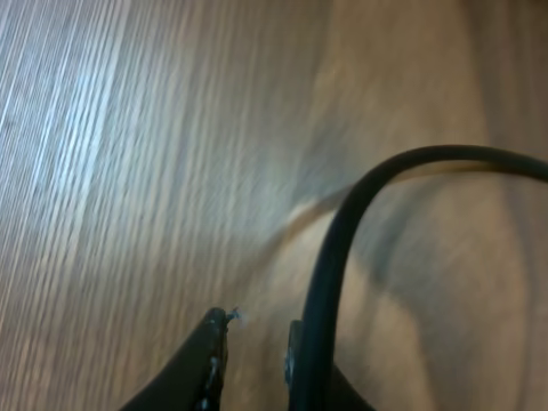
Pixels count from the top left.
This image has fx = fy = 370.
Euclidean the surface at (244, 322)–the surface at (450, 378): 8 centimeters.
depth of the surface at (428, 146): 15 centimeters.
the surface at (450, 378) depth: 14 centimeters.
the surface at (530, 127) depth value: 16 centimeters.
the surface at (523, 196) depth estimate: 16 centimeters.
